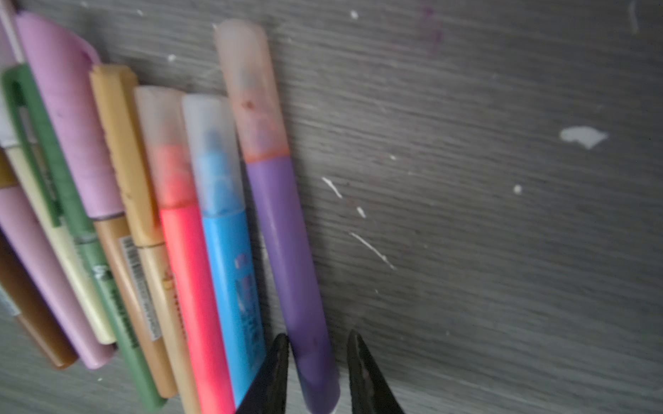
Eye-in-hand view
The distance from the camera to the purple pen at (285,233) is 7.8 centimeters.
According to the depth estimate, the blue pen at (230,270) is 8.2 centimeters from the camera.
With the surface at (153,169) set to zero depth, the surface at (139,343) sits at 2.2 centimeters.
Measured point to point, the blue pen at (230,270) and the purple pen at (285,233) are 2.4 centimeters apart.
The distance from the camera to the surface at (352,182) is 8.5 centimeters.
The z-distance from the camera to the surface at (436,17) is 7.3 centimeters.
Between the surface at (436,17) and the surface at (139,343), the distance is 15.8 centimeters.
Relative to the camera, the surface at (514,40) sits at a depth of 7.3 centimeters.
